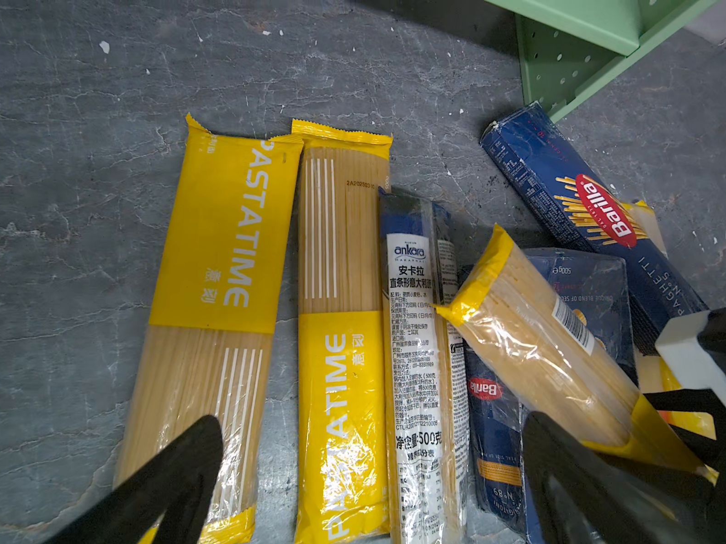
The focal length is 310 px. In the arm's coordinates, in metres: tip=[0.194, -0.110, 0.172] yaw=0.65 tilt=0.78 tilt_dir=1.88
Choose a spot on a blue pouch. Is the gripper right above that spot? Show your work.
Blue pouch: at (491, 427)
Going straight down, the gripper lands at: (313, 385)
Offset right in the picture ≈ 0.140 m
Offset up in the picture ≈ -0.034 m
Picture right, in the arm's axes = (cos(yaw), sin(yaw)) = (cos(0.65), sin(0.65)) = (0.796, 0.605)
Picture up, in the arm's axes = (-sin(yaw), cos(yaw)) = (-0.605, 0.796)
Move = offset right · picture right + offset up · picture up = 0.140 · (0.796, 0.605) + (-0.034) · (-0.605, 0.796) = (0.132, 0.058) m
Target = tip + move = (0.194, -0.110) + (0.132, 0.058) = (0.326, -0.052) m
Length of the move = √(0.132² + 0.058²) = 0.144 m
Lined up (within 0.02 m)? 0.144 ≥ 0.02, so no
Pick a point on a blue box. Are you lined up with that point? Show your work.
Blue box: at (590, 209)
Going straight down, the gripper lands at: (313, 385)
Offset right in the picture ≈ 0.260 m
Offset up in the picture ≈ 0.148 m
Picture right, in the arm's axes = (cos(yaw), sin(yaw)) = (cos(0.65), sin(0.65)) = (0.796, 0.605)
Picture up, in the arm's axes = (-sin(yaw), cos(yaw)) = (-0.605, 0.796)
Move = offset right · picture right + offset up · picture up = 0.260 · (0.796, 0.605) + 0.148 · (-0.605, 0.796) = (0.117, 0.275) m
Target = tip + move = (0.194, -0.110) + (0.117, 0.275) = (0.311, 0.165) m
Length of the move = √(0.117² + 0.275²) = 0.299 m
Lined up (within 0.02 m)? 0.299 ≥ 0.02, so no
